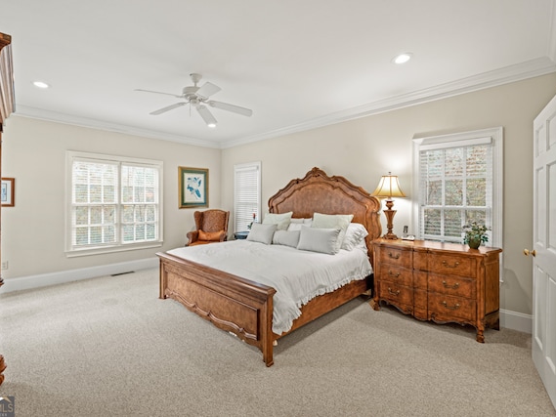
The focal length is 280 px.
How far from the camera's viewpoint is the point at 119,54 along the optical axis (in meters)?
2.63

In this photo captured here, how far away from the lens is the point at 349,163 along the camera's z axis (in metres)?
4.55

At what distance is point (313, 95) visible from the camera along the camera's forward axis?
3.80m

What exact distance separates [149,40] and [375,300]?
3.74 meters

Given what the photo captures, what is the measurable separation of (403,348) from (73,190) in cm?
529

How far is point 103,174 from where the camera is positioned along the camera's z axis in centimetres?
496

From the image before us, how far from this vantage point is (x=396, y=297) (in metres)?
3.44

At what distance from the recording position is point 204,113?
3431 mm

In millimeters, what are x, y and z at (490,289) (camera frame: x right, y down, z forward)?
(2145, 824, 2960)

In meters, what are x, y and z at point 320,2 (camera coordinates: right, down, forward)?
(0.31, -1.49, 2.04)

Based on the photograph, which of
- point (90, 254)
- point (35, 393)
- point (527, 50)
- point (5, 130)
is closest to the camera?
point (35, 393)

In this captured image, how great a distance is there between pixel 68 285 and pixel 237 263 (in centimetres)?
324

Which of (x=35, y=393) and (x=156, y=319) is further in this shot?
(x=156, y=319)

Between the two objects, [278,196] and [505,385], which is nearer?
[505,385]

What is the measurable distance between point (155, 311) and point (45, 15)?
10.2 feet

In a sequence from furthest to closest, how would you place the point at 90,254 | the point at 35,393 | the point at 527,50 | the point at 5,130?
the point at 90,254 → the point at 5,130 → the point at 527,50 → the point at 35,393

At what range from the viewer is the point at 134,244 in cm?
535

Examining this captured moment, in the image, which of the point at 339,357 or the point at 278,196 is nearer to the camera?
the point at 339,357

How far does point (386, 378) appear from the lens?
224 centimetres

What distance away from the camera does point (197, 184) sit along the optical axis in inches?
251

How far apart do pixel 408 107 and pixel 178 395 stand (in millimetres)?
4152

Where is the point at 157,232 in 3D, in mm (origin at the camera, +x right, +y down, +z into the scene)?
(-2501, 508, 5709)

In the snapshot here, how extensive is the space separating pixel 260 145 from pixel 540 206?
4.57 metres
